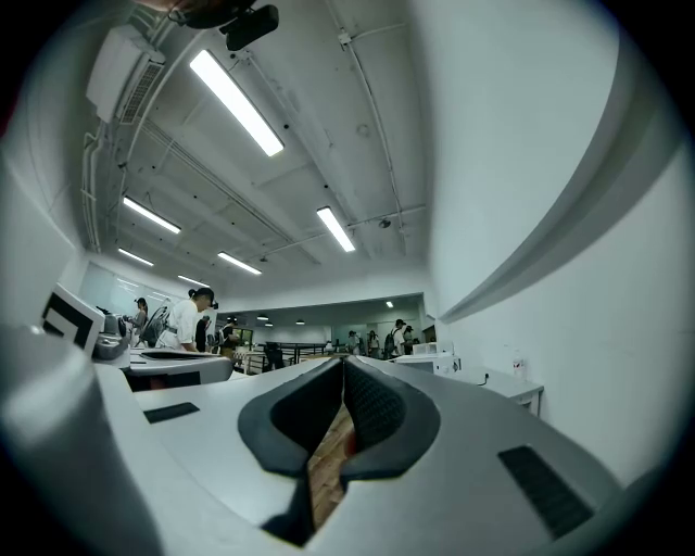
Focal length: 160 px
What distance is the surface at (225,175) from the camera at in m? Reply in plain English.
The depth is 1.98 m.
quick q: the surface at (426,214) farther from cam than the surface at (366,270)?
no
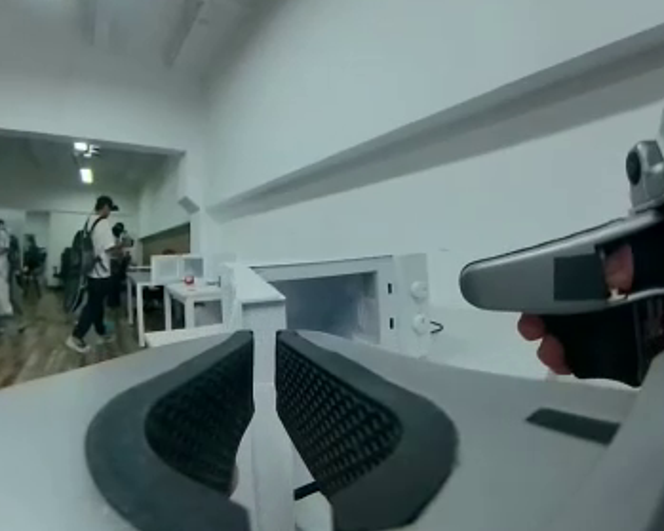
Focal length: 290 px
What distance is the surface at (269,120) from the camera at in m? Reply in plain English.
The depth is 1.69 m.
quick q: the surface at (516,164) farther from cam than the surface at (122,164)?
no
